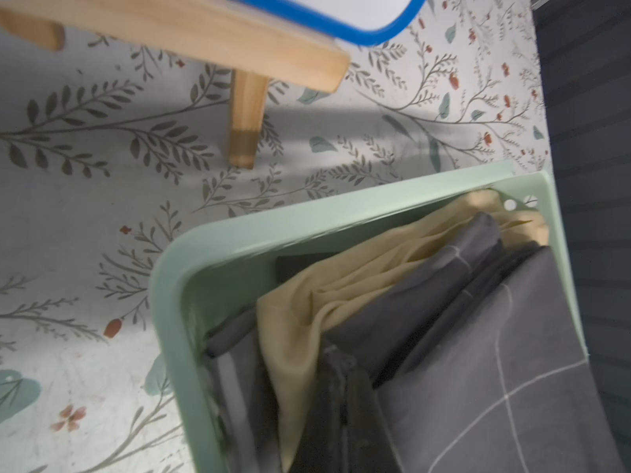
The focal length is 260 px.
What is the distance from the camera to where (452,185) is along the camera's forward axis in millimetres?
127

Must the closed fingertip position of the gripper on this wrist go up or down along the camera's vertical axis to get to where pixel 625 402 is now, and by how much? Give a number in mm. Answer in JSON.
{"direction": "down", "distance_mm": 184}

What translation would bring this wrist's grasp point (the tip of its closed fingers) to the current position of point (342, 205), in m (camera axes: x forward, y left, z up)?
(0.011, -0.002, 0.062)

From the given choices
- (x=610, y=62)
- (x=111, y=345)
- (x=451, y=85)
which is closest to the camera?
(x=111, y=345)

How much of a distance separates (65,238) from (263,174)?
99 mm

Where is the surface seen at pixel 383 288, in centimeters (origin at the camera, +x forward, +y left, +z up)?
(11.5, -3.1, -2.2)

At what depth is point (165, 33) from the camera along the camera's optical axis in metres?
0.08

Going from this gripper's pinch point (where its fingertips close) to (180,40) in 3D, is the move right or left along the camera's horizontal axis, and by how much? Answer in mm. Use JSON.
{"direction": "left", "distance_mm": 48}

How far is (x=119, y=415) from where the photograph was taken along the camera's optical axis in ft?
0.45

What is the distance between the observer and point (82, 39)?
14.1cm

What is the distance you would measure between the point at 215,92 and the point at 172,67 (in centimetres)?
2.4

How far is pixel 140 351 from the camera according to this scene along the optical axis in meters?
0.14

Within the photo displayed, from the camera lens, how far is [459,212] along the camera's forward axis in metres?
0.14

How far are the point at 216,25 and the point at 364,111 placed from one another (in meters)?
0.15

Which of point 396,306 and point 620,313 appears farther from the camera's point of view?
point 620,313

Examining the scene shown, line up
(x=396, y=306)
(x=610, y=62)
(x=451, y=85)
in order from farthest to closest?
(x=610, y=62) → (x=451, y=85) → (x=396, y=306)

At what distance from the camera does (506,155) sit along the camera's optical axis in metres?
0.30

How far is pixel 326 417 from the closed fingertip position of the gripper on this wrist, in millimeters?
26

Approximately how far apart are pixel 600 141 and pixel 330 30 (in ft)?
1.59

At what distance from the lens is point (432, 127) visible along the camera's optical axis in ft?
0.81

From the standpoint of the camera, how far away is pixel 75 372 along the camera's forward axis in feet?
0.43

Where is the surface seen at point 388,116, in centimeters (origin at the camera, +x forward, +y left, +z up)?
(22.5, -6.4, 9.7)

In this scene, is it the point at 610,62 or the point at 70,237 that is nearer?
the point at 70,237

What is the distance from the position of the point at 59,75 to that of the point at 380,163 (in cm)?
19.3

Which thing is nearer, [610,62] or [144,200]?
[144,200]

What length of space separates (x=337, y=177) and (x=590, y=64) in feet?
1.50

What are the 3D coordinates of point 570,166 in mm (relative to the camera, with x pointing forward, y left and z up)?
(383, -404, 104)
